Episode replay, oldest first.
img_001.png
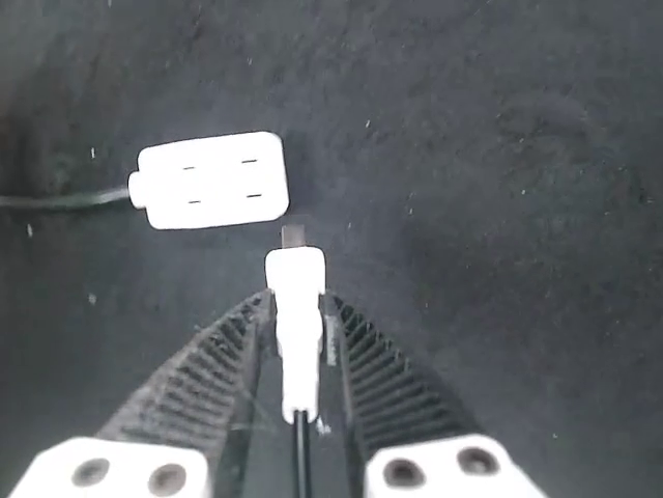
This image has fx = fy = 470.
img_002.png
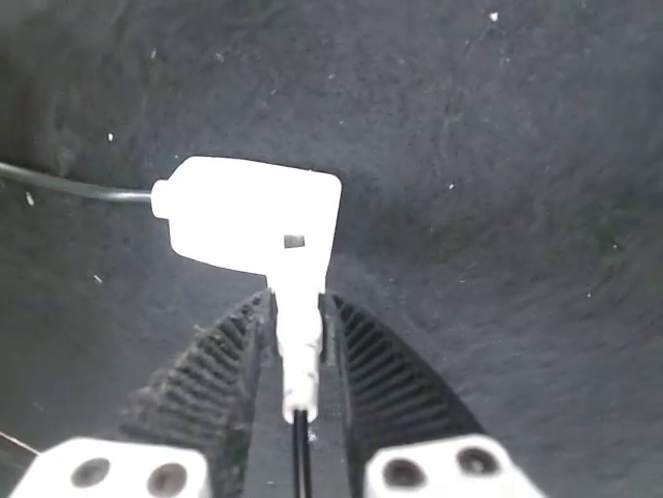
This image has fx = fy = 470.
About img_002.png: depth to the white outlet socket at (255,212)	13.7 centimeters.
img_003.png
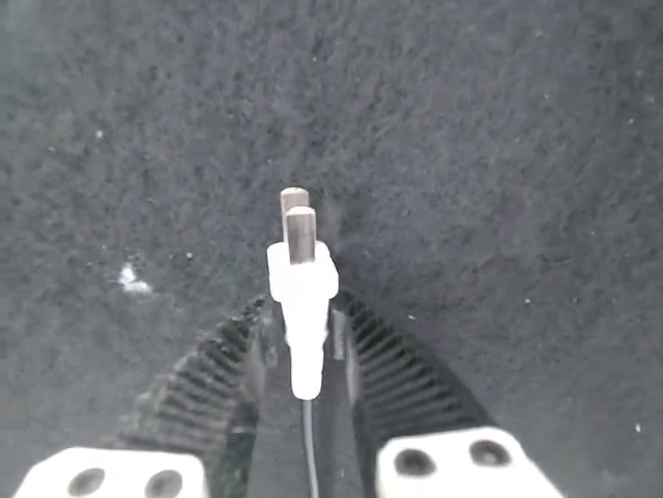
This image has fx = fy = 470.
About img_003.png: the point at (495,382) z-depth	13.3 centimeters.
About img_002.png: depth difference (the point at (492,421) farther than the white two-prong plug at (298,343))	7.7 centimeters.
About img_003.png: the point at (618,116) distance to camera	10.8 centimeters.
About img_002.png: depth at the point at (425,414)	8.7 centimeters.
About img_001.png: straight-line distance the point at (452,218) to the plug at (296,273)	8.1 centimeters.
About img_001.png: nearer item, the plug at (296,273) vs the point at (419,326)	The plug at (296,273).
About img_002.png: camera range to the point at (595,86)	12.5 centimeters.
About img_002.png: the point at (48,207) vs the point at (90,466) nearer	The point at (90,466).
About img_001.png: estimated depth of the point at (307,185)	18.2 centimeters.
